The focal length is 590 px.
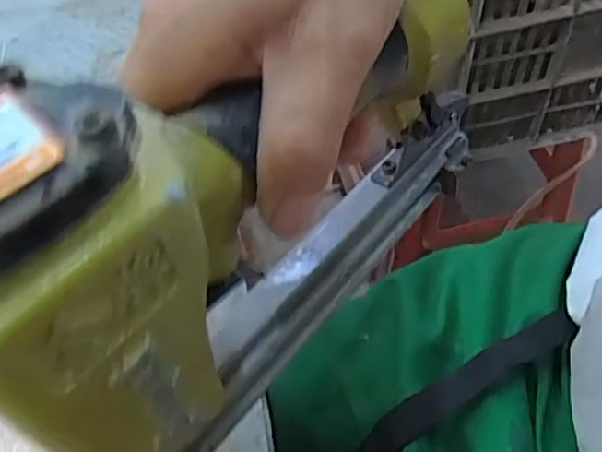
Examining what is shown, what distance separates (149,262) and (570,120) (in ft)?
2.20

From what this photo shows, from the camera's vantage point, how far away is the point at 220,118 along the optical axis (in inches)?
6.24

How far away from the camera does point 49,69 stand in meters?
0.53

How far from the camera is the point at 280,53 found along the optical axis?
0.497ft

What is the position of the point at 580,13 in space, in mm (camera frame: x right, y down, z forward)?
(270, -205, 553)

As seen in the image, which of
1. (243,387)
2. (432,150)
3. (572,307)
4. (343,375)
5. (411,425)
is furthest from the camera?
(343,375)

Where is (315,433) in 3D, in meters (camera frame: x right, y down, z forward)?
(0.010, 0.138, 0.420)

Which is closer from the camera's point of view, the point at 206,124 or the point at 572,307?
the point at 206,124

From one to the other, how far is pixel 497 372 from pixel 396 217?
0.14 m

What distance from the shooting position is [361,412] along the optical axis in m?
0.42

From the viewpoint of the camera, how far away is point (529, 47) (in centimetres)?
57.6

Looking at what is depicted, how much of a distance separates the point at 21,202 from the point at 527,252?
1.309 feet

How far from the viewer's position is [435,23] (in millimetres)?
200

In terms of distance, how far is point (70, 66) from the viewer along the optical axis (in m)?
0.53

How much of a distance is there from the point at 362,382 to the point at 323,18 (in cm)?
32.9

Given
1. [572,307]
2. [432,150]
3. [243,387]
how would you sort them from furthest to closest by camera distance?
[572,307] > [432,150] > [243,387]

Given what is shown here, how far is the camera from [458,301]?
0.43m

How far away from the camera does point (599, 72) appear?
2.040 ft

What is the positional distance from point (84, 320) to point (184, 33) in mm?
72

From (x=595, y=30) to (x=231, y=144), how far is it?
562 millimetres

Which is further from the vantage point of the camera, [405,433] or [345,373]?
[345,373]

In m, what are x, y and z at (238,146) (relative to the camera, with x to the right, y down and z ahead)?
(-0.017, -0.022, 0.159)
